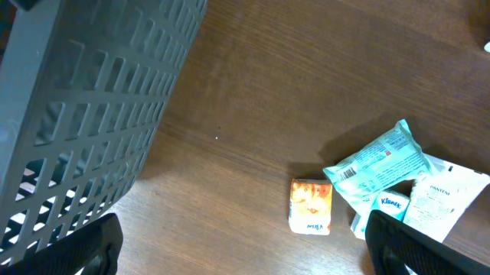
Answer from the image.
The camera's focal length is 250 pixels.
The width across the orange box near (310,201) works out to 5.6 centimeters.
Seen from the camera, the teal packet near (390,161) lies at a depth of 31.7 centimeters.
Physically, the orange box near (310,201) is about 7.8 centimeters in length.
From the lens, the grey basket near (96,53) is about 15.9 centimeters away.
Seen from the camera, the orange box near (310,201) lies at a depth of 34.5 centimeters.
